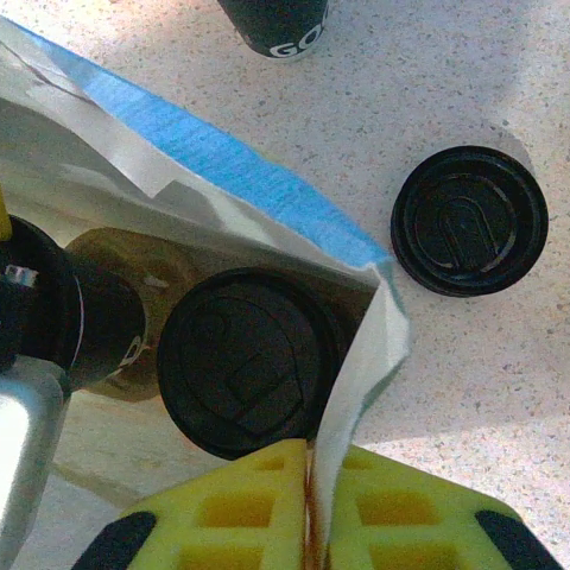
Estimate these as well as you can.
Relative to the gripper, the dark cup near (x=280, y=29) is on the left.
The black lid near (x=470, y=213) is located 23.8 centimeters from the end effector's fingertips.
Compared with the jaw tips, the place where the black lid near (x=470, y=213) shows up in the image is higher.
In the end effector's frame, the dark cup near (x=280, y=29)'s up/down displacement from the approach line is 9.1 centimeters up.
